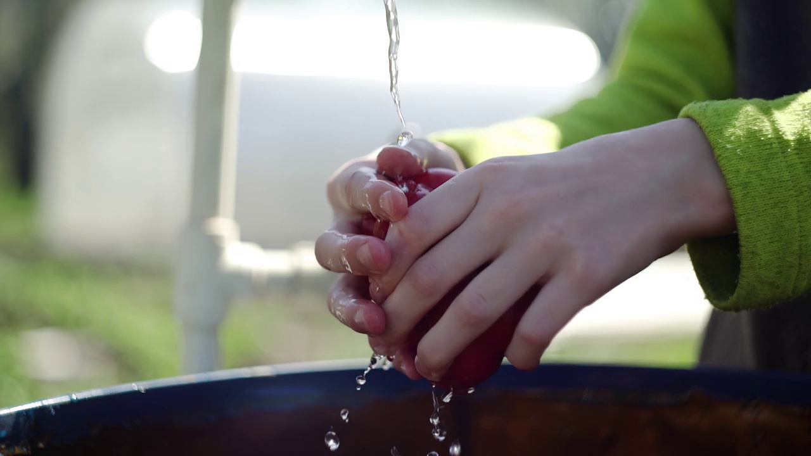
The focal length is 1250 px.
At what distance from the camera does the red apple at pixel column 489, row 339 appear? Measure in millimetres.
481 millimetres

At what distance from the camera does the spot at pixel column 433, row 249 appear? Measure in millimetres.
462 millimetres

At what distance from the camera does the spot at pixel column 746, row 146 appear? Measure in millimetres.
475 millimetres

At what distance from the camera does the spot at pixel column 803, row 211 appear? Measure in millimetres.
475 millimetres

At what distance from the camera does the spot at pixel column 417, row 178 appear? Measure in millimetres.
500 millimetres

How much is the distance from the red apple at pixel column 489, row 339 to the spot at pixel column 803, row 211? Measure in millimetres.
129 millimetres

